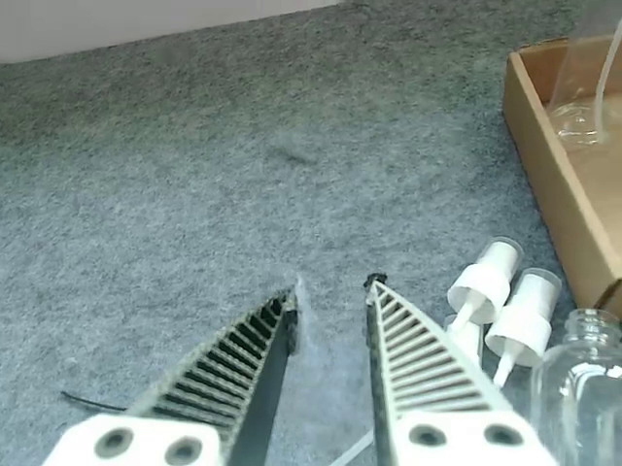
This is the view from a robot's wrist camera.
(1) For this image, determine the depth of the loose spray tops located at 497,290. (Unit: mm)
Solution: It's 195 mm away.
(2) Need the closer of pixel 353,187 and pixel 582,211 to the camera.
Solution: It looks like pixel 582,211 is nearer.
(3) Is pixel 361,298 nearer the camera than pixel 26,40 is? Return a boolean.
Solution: True
